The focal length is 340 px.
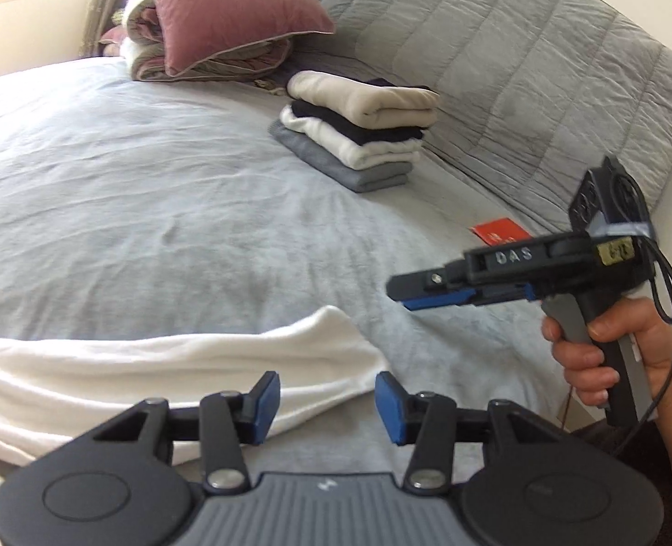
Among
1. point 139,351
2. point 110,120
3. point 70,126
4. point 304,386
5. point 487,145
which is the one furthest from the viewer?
point 487,145

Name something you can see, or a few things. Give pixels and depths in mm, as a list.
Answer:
- dusty-pink pillow [234,14]: 596 mm
- grey quilted cover [536,74]: 567 mm
- bed [155,212]: 287 mm
- white garment [155,378]: 159 mm

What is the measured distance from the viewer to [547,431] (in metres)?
0.071

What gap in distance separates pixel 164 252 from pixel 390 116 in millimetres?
353

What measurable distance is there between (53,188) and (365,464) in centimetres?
38.6

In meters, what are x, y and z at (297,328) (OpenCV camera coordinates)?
(-0.023, 0.034, 0.205)

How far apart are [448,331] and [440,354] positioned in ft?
0.105

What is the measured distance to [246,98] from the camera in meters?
0.707

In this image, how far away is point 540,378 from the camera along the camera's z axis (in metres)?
0.275

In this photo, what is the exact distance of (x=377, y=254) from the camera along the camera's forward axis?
34.8cm

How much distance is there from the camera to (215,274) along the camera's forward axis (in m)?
0.248

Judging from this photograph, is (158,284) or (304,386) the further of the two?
(158,284)

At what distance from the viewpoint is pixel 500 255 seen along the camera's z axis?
188 millimetres

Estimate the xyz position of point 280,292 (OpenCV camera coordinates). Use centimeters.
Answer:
(-4.2, 1.4, 25.7)

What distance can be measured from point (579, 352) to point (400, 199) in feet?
1.157

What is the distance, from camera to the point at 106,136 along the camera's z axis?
1.277 ft

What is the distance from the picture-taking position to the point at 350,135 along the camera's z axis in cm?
43.9

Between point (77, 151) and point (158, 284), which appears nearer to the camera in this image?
point (158, 284)
